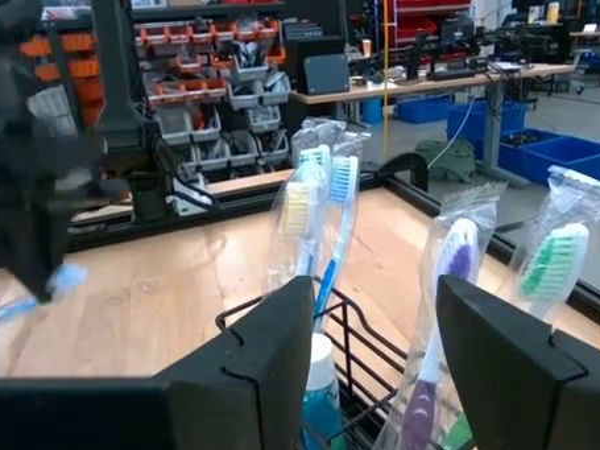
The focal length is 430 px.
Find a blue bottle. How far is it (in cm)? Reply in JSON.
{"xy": [321, 405], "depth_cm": 23.0}
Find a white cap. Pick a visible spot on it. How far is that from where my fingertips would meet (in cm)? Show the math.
Where the fingertips would meet: pixel (374, 291), depth ≈ 10.9 cm
White cap: pixel (323, 372), depth ≈ 22.5 cm
Ahead = object depth − fingertip depth = 22.5 − 10.9 = 11.6 cm
Right of the fingertips ≈ -1.6 cm
Down from the fingertips ≈ 6.3 cm
Straight-line distance = √(ahead² + right² + down²) = √(11.6² + (-1.6)² + 6.3²) = 13.3 cm
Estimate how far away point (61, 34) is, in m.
2.135
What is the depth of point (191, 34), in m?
1.976
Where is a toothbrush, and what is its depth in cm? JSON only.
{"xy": [458, 255], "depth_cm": 13.5}
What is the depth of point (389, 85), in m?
2.327
